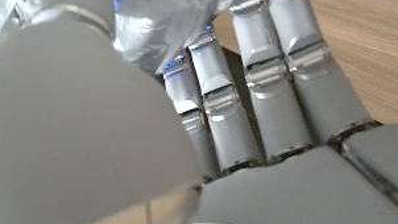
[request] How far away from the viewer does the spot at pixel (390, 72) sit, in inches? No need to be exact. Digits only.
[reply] 12
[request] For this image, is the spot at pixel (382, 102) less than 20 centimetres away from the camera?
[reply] No.
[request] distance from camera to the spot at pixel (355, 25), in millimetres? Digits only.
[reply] 293
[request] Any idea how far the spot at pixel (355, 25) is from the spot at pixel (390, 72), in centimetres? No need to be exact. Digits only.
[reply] 7
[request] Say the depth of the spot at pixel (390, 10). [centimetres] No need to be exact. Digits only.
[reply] 24
